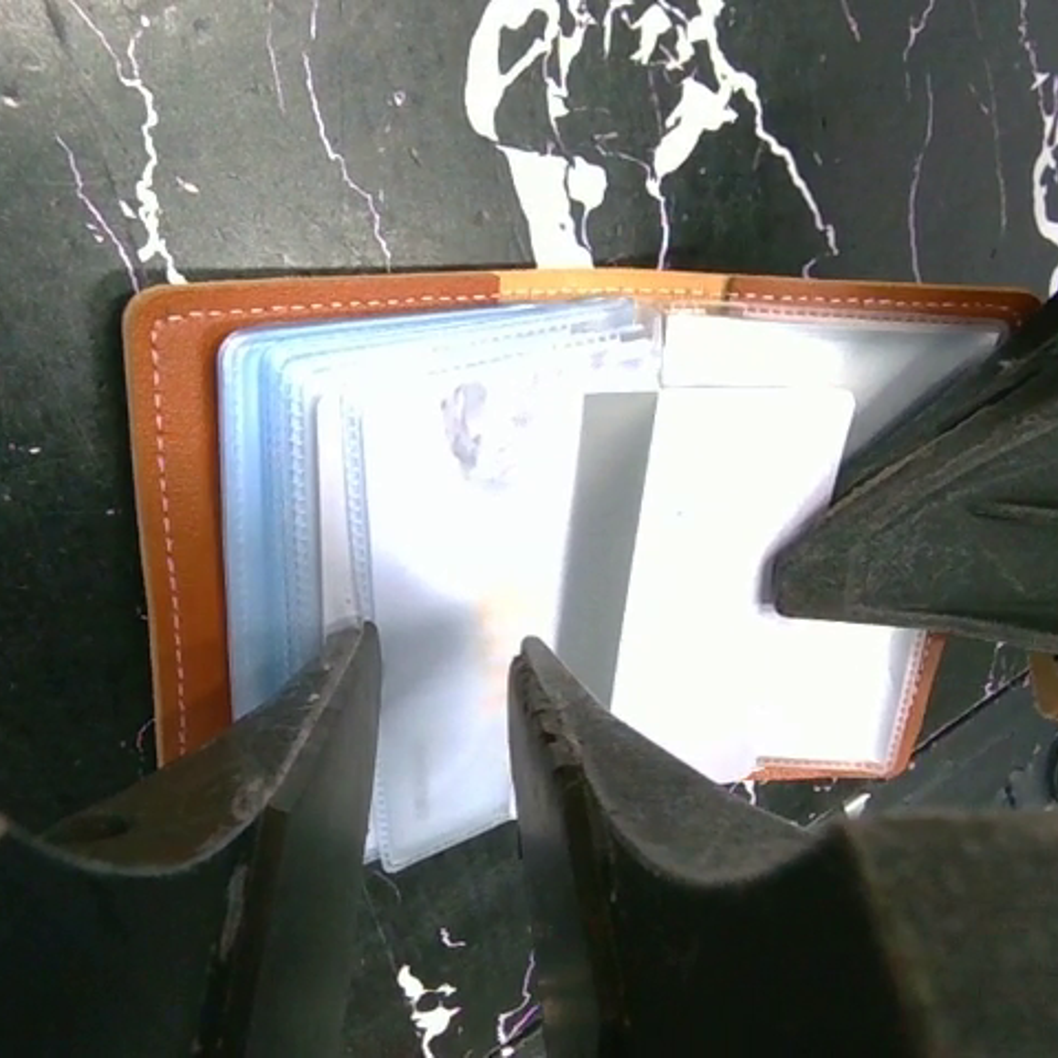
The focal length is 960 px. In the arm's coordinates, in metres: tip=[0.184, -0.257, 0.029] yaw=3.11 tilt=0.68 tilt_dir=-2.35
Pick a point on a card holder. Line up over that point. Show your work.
Card holder: pixel (181, 318)
Where the gripper would land: (413, 633)
Offset right in the picture ≈ -0.031 m
Offset up in the picture ≈ 0.052 m
Picture right, in the arm's axes = (cos(yaw), sin(yaw)) = (cos(3.11), sin(3.11)) = (-1.000, 0.032)
Picture up, in the arm's axes = (-sin(yaw), cos(yaw)) = (-0.032, -1.000)
Move = offset right × picture right + offset up × picture up = -0.031 × (-1.000, 0.032) + 0.052 × (-0.032, -1.000) = (0.029, -0.053) m
Goal = tip + move = (0.184, -0.257) + (0.029, -0.053) = (0.213, -0.310) m
Length of the move = √(0.029² + (-0.053)²) = 0.060 m
Lined up before the move (within 0.02 m)? 0.060 ≥ 0.02, so no
